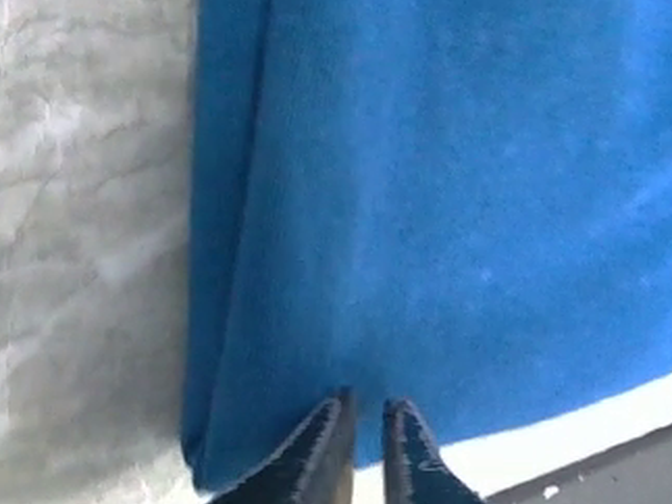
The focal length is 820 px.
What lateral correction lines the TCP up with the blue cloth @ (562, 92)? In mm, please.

Right: 35 millimetres

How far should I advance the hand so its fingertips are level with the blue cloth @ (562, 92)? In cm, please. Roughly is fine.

4 centimetres

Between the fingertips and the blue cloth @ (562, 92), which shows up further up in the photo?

The blue cloth @ (562, 92)

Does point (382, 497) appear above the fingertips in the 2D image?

No

